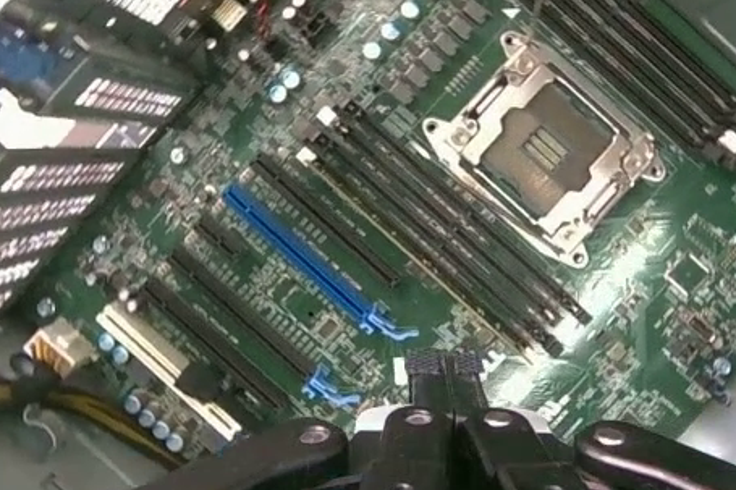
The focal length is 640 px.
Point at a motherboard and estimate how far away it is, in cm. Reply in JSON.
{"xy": [456, 139], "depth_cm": 30.3}
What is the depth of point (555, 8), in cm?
30.9
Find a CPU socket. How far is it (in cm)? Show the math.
Position in the image: (539, 144)
Edge pixels: (480, 91), (611, 206)
Size in pixels = √((611 - 480)² + (206 - 91)²) = 174 px
Real size ≈ 8.4 cm
Depth = focal length × real size / size in pixels = 640 × 8.4 / 174 = 30.9 cm
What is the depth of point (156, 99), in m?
0.277
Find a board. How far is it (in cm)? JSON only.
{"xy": [683, 257], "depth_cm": 30.9}
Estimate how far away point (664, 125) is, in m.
0.306
